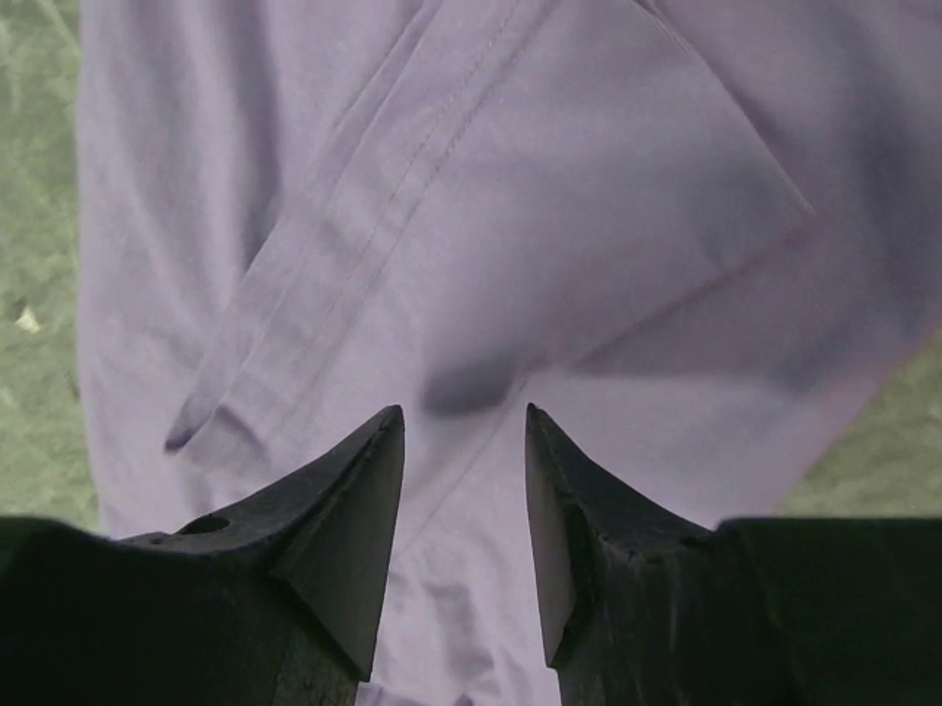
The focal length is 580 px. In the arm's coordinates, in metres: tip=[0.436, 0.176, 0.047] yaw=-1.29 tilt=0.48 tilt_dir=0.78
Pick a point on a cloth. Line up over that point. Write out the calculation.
Cloth: at (649, 221)
Spot straight below the gripper: (492, 363)
Offset right in the image ≈ 0.041 m
Offset up in the image ≈ 0.046 m
Image right, in the arm's axes = (cos(yaw), sin(yaw)) = (cos(-1.29), sin(-1.29)) = (0.277, -0.961)
Image up, in the arm's axes = (-sin(yaw), cos(yaw)) = (0.961, 0.277)
Move = offset right × image right + offset up × image up = 0.041 × (0.277, -0.961) + 0.046 × (0.961, 0.277) = (0.056, -0.027) m
New position = tip + move = (0.436, 0.176) + (0.056, -0.027) = (0.492, 0.149) m
Length of the move = √(0.056² + (-0.027)²) = 0.062 m
Lined up before moving (within 0.02 m)? 0.062 ≥ 0.02, so no
